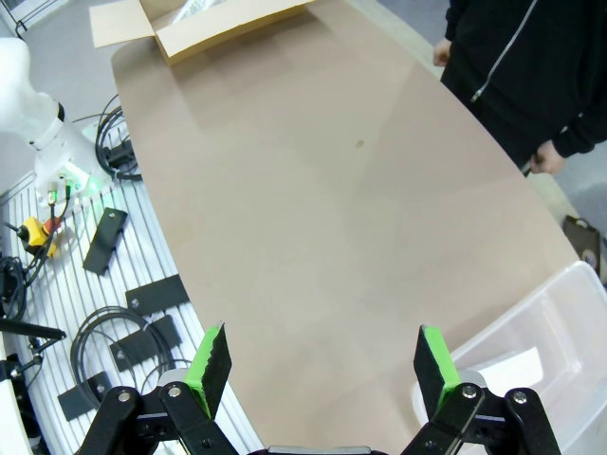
the camera and the spot at (137, 277) more than 300 mm apart?
yes

camera to the spot at (286, 89) distance pls
(in mm)
521

What's the distance to the spot at (359, 389) from the camera position? (in mm)
363

Q: distance between the spot at (241, 179) and the spot at (137, 277)? (in mm)
230

From the camera's point of view, is the spot at (301, 389) or the spot at (241, 179) farther away?
spot at (241, 179)

Measured from the camera, is the spot at (206, 202) farther than the spot at (488, 314)?
yes

How far from the spot at (488, 314) is the spot at (301, 389)? (in mm)
246

